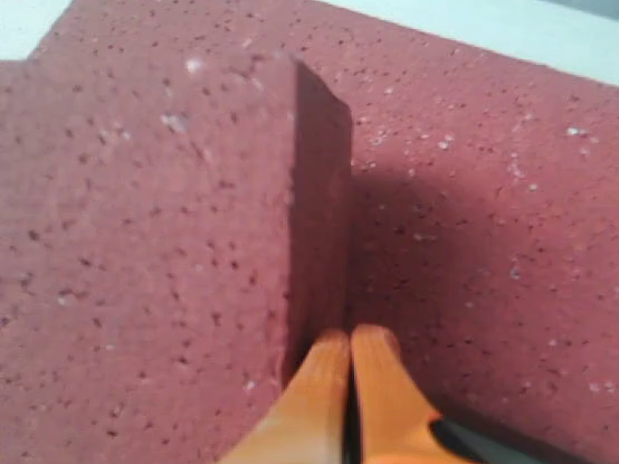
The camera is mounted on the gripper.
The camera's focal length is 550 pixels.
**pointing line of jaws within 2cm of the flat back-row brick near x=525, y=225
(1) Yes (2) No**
(2) No

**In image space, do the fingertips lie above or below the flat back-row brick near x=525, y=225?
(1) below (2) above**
(1) below

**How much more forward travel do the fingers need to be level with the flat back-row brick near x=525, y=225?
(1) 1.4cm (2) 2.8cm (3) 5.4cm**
(3) 5.4cm

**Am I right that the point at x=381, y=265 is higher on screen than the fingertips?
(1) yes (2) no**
(1) yes

